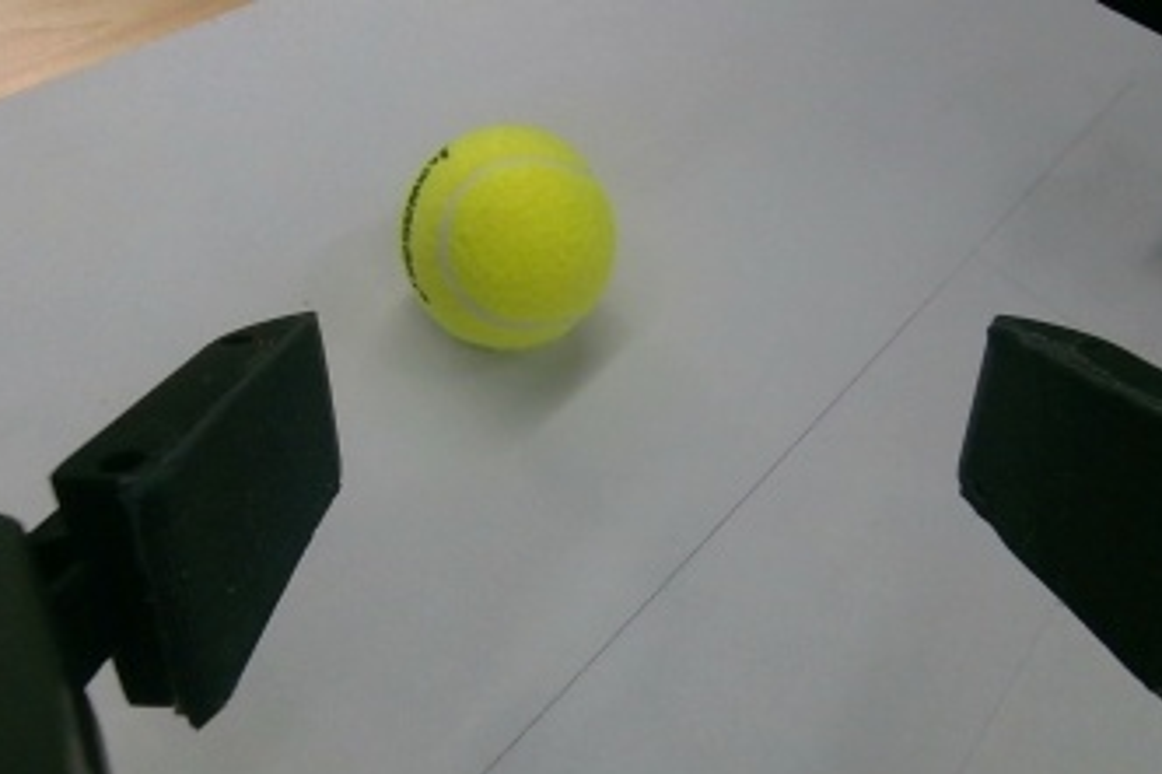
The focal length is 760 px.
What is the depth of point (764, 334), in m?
0.275
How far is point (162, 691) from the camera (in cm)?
7.1
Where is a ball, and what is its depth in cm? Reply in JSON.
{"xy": [509, 239], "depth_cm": 20.7}
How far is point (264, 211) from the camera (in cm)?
27.1
